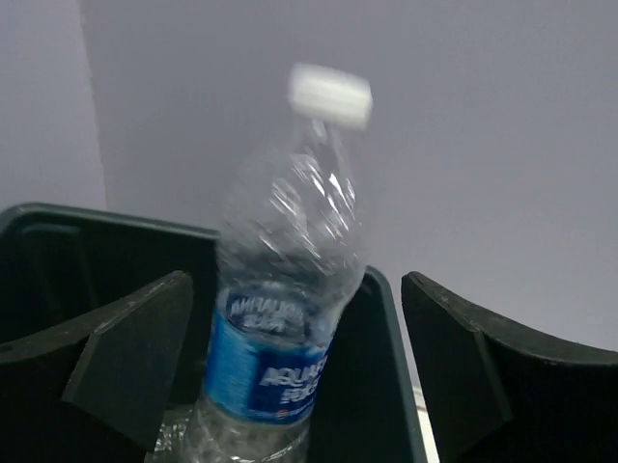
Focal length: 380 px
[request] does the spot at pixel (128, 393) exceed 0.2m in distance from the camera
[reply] No.
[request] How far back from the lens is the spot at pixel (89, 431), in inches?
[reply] 3.2in.
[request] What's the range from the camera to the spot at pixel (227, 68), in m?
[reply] 0.384m.
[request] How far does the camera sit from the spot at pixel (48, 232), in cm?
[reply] 30.9cm.
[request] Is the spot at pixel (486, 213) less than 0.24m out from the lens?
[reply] No.
